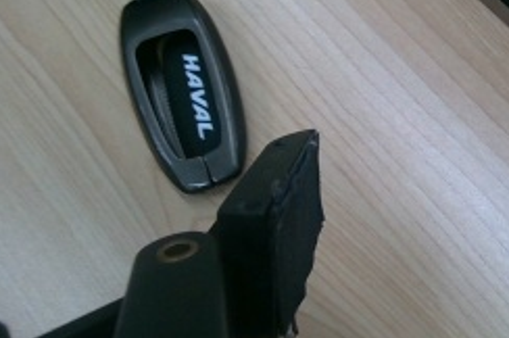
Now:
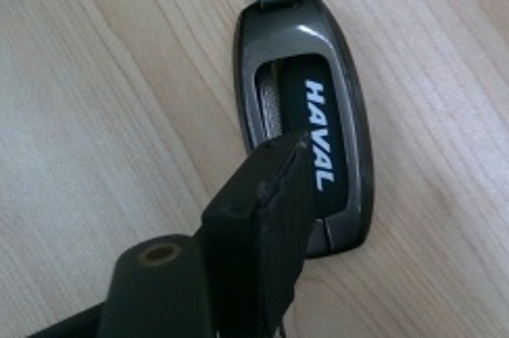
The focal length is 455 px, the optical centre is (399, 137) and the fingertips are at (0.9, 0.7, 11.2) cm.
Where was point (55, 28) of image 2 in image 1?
out of view
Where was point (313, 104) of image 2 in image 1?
[190, 72]
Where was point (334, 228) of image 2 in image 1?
[213, 164]
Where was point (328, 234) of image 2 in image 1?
[209, 170]
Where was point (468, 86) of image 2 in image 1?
[323, 45]
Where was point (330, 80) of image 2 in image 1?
[199, 49]
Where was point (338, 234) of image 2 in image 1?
[217, 169]
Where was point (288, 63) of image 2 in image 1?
[168, 44]
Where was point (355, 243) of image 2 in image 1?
[233, 175]
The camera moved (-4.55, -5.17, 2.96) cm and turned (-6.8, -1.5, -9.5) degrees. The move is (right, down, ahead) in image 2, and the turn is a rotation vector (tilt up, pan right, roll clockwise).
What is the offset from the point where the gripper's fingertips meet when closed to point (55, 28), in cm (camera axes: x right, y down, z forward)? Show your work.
Same point in image 1: out of view, so can't triangulate
Estimated depth ~ 16.3 cm
Right of the camera ~ -12.5 cm
Down from the camera ~ -4.0 cm
From the fingertips = (right, down, depth) - fingertips = (-12.5, -4.0, 16.3) - (0.9, 0.7, 11.2) = (-13.4, -4.7, 5.1) cm
Between the fingers? no
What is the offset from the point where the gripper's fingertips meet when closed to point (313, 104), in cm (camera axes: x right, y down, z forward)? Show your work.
Same point in image 1: (190, 72)
Lens distortion: small
Without the rotation = (190, 72) rotated by (6.8, 1.5, 9.5) degrees = (217, -17)
Shift in y = -17 - 104 = -121 px
Pixels from centre = -17 - 137 = -154 px
Depth = (focal length * move down - pixels from centre * move ahead) / shift = (455 * (-5.17) - (-154) * 2.96) / (-121) = (-2352.35 - (-455.84)) / (-121) = -1896.51 / (-121) = 15.7 cm
Right of the camera = (x - centre x) * depth / focal length = (313 - 399) * 15.7 / 455 = -3.0 cm
Down from the camera = (y - centre y) * depth / focal length = (104 - 137) * 15.7 / 455 = -1.1 cm
From the fingertips = (right, down, depth) - fingertips = (-3.0, -1.1, 15.7) - (0.9, 0.7, 11.2) = (-3.9, -1.8, 4.5) cm
Between the fingers? no
